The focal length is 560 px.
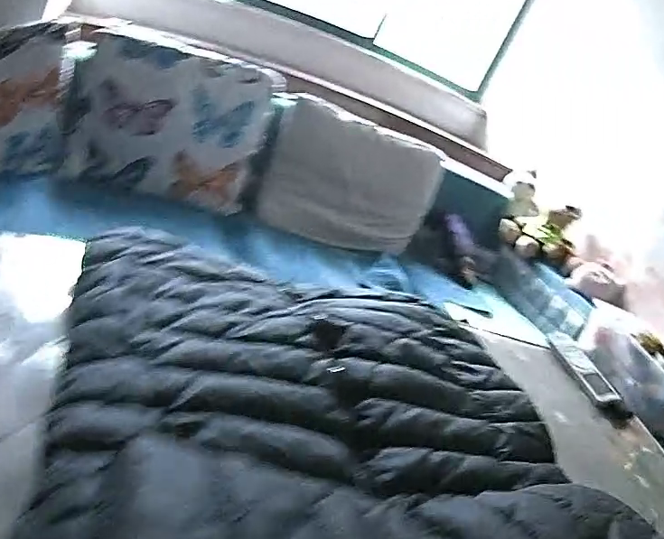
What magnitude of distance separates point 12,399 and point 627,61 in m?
3.327

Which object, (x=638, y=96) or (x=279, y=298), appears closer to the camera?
(x=279, y=298)

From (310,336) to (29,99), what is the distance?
1.692 metres

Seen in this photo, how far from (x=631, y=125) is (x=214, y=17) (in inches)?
88.48

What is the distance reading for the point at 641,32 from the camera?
104.60 inches

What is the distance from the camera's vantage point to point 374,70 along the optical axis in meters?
3.274

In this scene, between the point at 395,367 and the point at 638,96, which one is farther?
the point at 638,96

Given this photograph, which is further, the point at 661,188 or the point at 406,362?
the point at 661,188

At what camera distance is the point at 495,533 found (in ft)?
1.015

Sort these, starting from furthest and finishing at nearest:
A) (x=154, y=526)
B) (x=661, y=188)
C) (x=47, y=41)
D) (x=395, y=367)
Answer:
(x=661, y=188)
(x=47, y=41)
(x=395, y=367)
(x=154, y=526)

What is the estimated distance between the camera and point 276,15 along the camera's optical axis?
116.20 inches

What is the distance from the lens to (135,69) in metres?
1.813

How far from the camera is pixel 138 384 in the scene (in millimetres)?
346

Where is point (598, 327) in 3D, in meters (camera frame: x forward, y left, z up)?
(1.860, -0.965, -0.159)

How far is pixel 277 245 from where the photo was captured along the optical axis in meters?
1.910

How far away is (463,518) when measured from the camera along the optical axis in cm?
32.0

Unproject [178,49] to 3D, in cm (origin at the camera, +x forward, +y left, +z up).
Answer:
(185.5, 52.2, 82.4)

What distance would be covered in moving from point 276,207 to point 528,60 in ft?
8.009

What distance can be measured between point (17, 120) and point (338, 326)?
5.487 feet

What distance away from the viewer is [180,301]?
1.498 feet

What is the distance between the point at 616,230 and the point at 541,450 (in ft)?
7.908

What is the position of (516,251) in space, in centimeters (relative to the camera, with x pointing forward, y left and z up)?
(272.1, -92.0, 12.5)

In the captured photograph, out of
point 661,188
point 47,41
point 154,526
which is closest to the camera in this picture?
point 154,526
